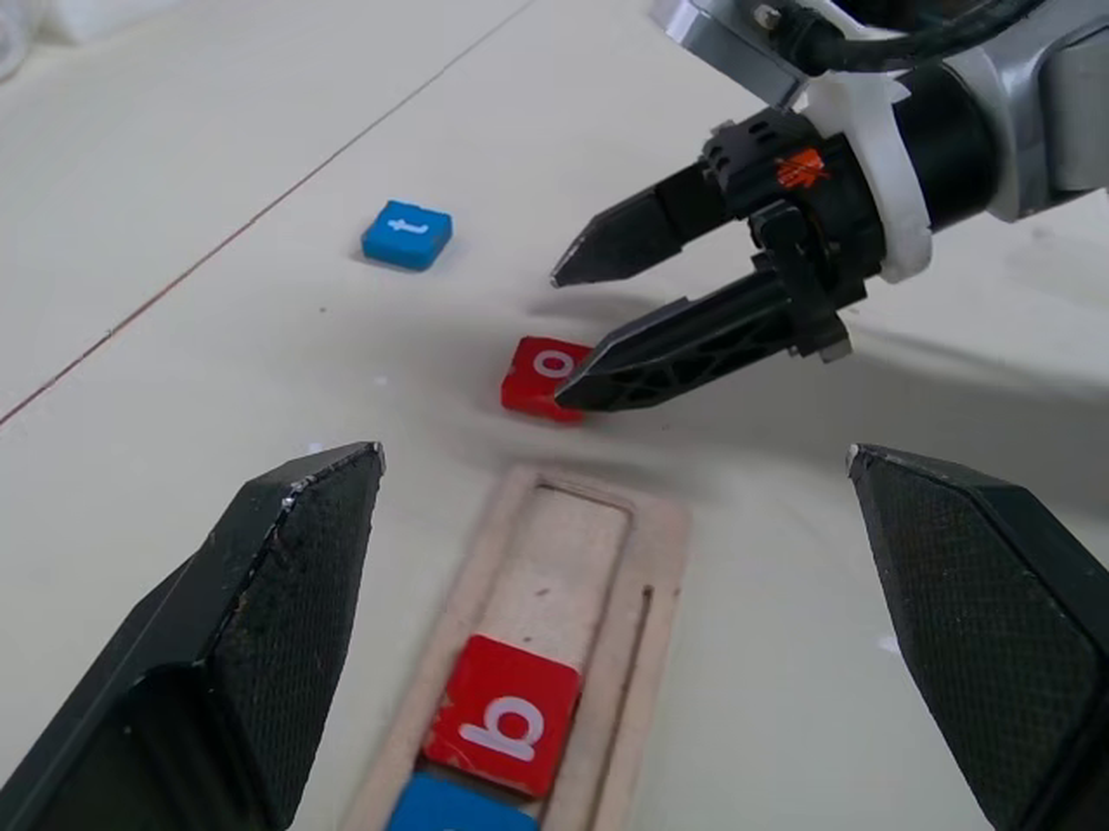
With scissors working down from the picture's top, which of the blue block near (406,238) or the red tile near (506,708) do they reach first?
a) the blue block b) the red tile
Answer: a
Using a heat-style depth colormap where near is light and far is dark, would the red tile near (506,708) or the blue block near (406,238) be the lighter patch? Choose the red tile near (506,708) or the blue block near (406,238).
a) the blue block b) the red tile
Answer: b
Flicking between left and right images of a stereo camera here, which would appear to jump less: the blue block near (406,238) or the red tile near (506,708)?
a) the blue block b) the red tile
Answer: a
